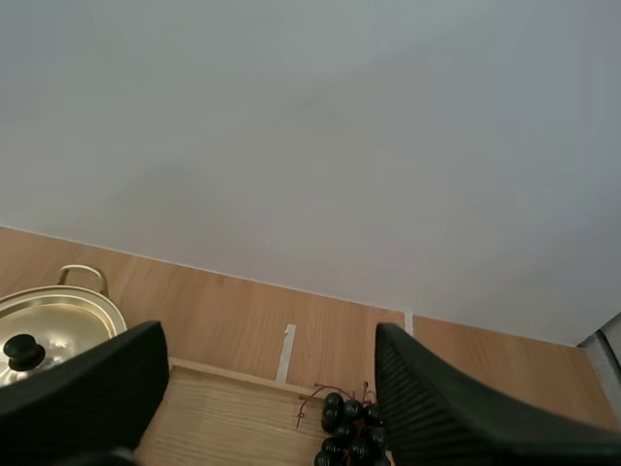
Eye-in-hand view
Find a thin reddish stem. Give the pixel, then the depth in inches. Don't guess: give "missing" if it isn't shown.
(312, 395), 16.3in
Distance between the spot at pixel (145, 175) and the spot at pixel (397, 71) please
About 12.0in, straight-line.
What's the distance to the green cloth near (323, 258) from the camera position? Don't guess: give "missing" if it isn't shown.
missing
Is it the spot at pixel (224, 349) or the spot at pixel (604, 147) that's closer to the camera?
The spot at pixel (604, 147) is closest.
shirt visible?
no
